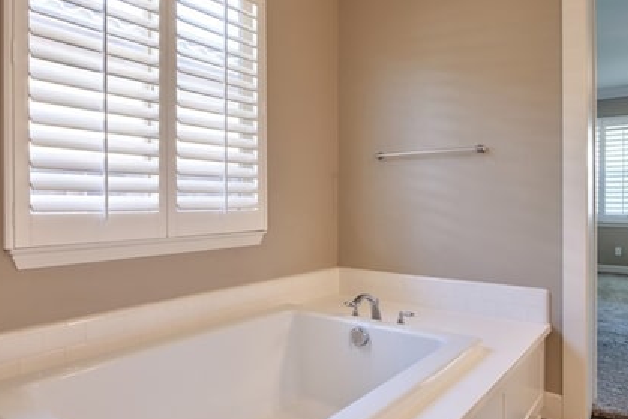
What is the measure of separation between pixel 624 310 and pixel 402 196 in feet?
10.3

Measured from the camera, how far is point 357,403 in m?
1.25

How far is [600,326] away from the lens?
12.4 feet

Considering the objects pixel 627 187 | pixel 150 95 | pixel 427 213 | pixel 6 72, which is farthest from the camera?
pixel 627 187

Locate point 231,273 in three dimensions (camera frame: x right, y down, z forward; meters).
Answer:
(-0.40, 0.31, 2.20)

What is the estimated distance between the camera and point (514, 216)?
226 centimetres

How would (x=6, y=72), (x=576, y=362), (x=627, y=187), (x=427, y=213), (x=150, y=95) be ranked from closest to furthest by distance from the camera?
(x=6, y=72) < (x=150, y=95) < (x=576, y=362) < (x=427, y=213) < (x=627, y=187)

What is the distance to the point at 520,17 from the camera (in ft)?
7.30

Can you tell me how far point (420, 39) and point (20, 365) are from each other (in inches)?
95.1

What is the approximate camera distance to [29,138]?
56.1 inches

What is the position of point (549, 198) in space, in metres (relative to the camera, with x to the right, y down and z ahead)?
(1.13, -0.06, 2.16)

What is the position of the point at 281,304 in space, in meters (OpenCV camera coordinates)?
(-0.18, 0.51, 2.44)

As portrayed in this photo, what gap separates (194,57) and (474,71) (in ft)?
4.73

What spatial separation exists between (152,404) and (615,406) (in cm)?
220

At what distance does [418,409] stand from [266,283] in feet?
4.06

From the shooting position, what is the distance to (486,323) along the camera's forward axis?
2.20 metres

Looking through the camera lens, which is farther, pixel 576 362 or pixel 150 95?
pixel 576 362

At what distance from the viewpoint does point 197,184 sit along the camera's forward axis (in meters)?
1.95

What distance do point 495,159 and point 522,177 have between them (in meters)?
0.16

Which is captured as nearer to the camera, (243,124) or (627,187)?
(243,124)

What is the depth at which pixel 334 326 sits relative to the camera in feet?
6.95

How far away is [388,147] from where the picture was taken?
2699mm
